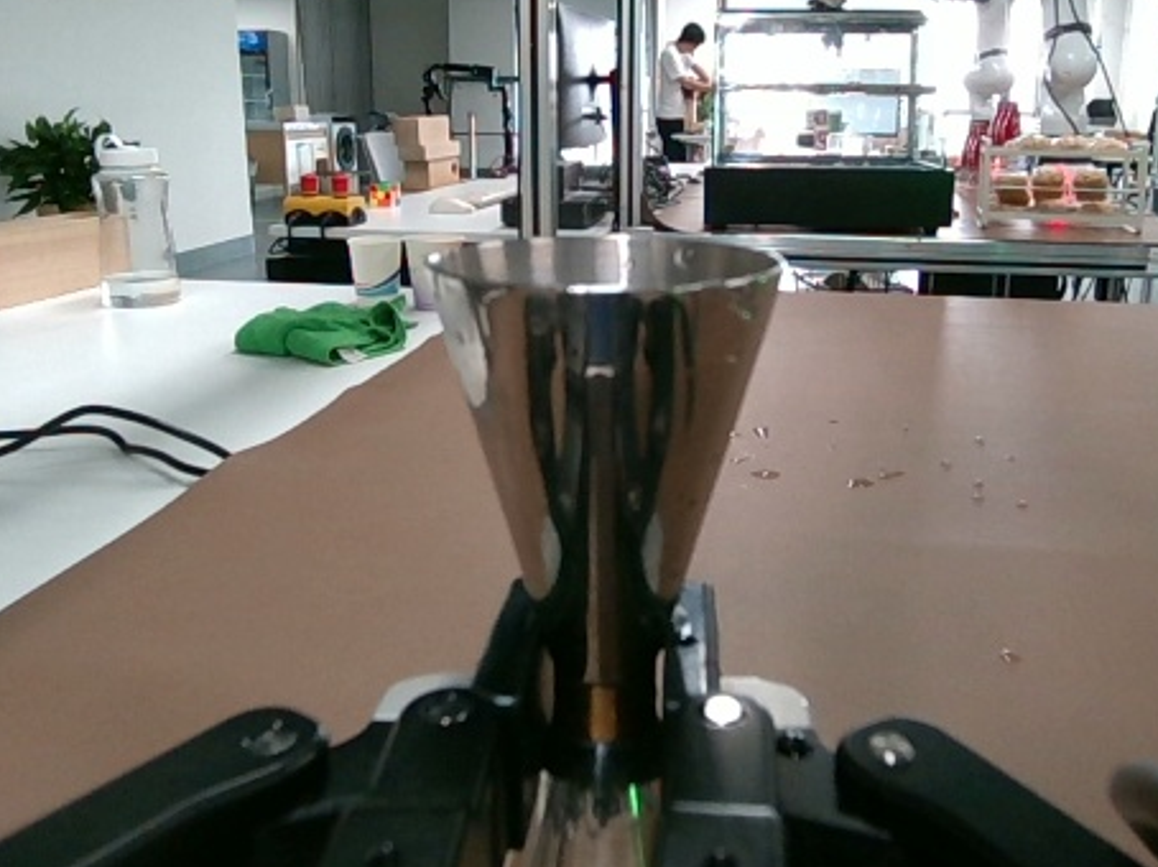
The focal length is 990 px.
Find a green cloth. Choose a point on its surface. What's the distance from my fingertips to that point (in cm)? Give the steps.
Where the fingertips would meet: pixel (608, 672), depth ≈ 16.4 cm
Green cloth: pixel (332, 332), depth ≈ 99.4 cm
Forward = object depth - fingertip depth = 99.4 - 16.4 = 83.0 cm
Right of the fingertips ≈ -33.0 cm
Down from the fingertips ≈ -2.8 cm
Distance = √(forward² + right² + down²) = √(83.0² + (-33.0)² + (-2.8)²) = 89.4 cm
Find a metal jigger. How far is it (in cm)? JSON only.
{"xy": [603, 350], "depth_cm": 11.5}
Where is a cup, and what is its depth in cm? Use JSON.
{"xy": [376, 251], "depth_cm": 123.3}
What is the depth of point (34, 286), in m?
1.240
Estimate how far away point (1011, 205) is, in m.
2.103
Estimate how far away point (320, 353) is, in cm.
96.4
